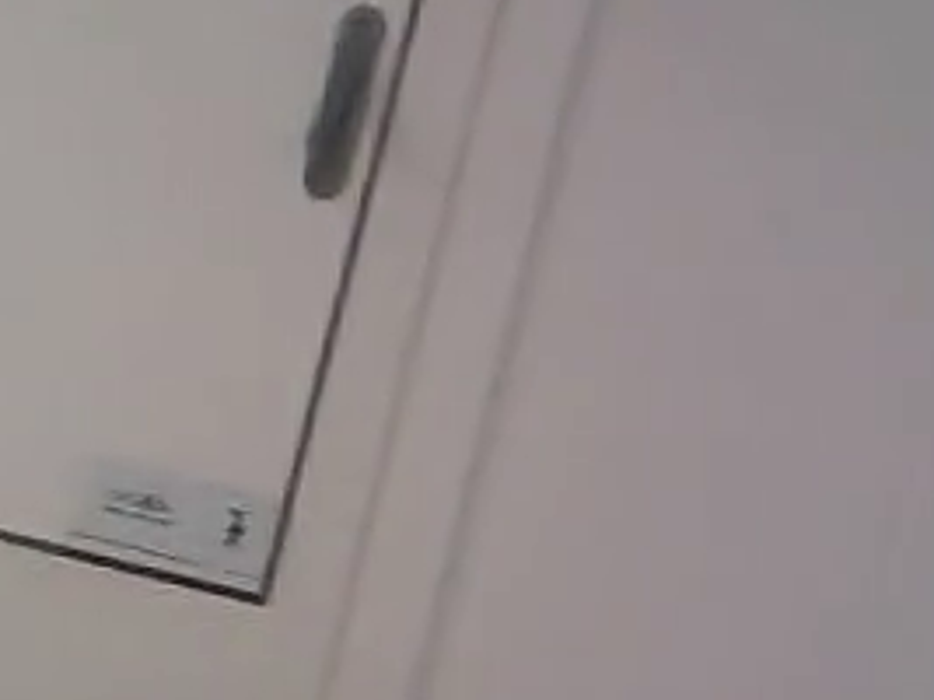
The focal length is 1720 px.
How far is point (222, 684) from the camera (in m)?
1.00
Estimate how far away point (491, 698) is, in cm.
95.3
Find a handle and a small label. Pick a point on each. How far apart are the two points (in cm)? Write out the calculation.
Handle: pixel (344, 103), depth ≈ 97.2 cm
Small label: pixel (176, 516), depth ≈ 102.3 cm
Difference across the image ≈ 25.1 cm
Depth difference = 102.3 - 97.2 = 5.1 cm
Total distance = √(difference across the image² + depth difference²) = √(25.1² + 5.1²) = 25.6 cm
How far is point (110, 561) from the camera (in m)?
1.02
